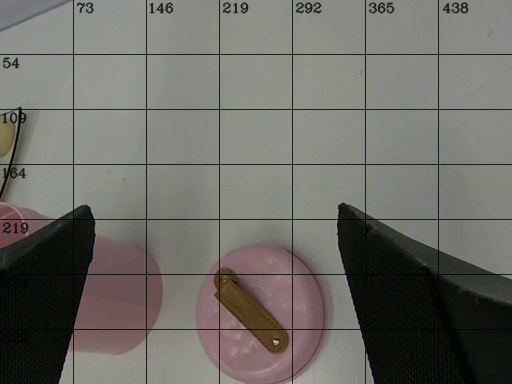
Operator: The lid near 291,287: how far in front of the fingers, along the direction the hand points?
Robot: Approx. 5.0 cm
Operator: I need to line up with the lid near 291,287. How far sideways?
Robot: 5.7 cm right
